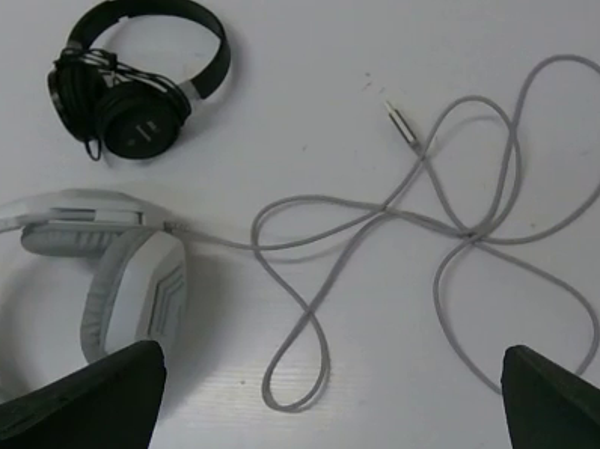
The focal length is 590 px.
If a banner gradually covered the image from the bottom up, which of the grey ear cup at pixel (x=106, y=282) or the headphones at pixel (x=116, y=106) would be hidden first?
the grey ear cup
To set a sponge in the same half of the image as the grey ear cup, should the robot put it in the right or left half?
left
